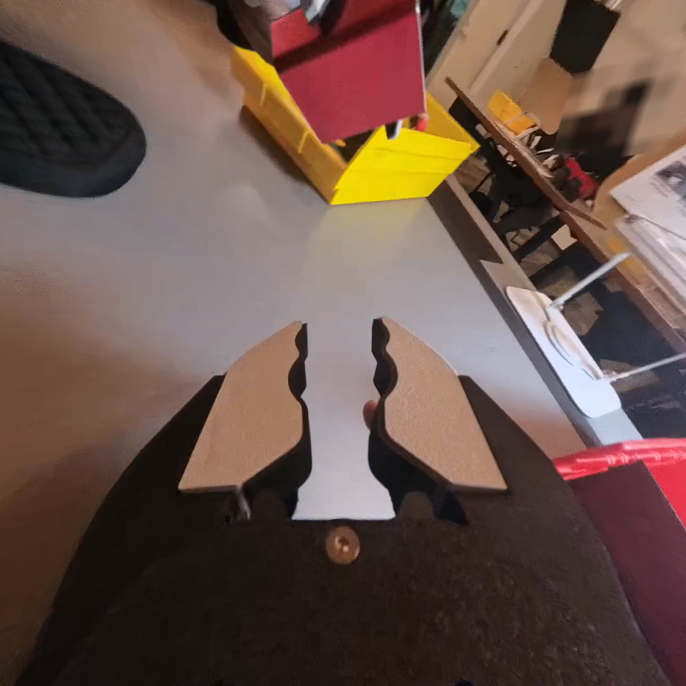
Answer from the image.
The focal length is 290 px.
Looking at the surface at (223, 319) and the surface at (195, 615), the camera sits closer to the surface at (195, 615).
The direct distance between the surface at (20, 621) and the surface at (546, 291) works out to 3.417 m.
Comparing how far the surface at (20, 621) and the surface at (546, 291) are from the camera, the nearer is the surface at (20, 621).
